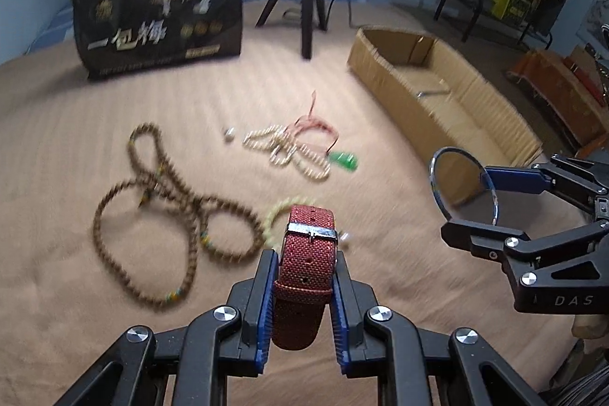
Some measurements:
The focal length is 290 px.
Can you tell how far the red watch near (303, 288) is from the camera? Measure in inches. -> 3.8 in.
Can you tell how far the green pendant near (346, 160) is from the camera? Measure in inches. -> 11.3 in.
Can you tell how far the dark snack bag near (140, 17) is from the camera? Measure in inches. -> 11.1 in.
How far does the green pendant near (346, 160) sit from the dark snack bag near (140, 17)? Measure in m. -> 0.320 m.
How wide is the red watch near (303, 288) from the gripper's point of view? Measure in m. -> 0.019 m.
